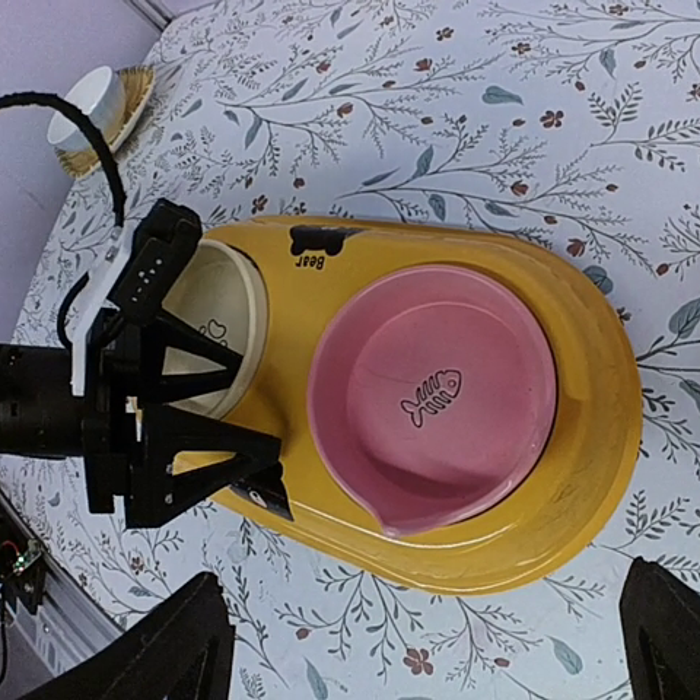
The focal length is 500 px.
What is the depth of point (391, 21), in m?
0.39
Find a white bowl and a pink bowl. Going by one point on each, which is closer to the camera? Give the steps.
White bowl: at (99, 95), depth ≈ 44.4 cm
Pink bowl: at (433, 397), depth ≈ 26.3 cm
Compare the depths: 26.3 < 44.4
Closer to the camera: pink bowl
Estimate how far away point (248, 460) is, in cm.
24.1
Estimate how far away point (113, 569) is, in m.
0.34
